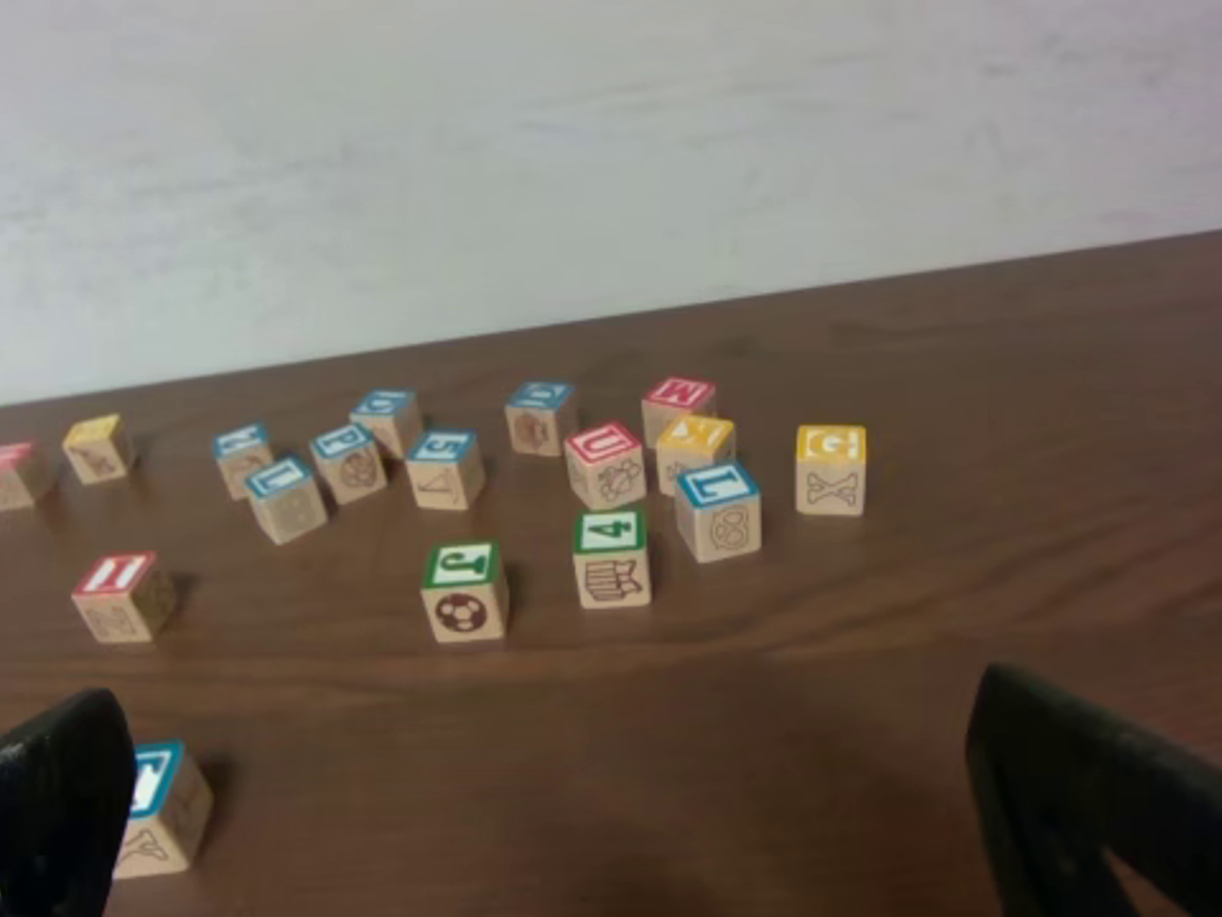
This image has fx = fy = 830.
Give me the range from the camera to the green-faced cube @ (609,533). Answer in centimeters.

34.9cm

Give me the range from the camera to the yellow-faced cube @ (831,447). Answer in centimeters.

38.2cm

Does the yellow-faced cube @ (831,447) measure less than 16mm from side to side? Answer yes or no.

no

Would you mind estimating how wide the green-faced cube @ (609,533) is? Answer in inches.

1.2in

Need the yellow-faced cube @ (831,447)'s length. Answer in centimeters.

4.1cm

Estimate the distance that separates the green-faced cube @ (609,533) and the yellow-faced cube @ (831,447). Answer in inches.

4.6in

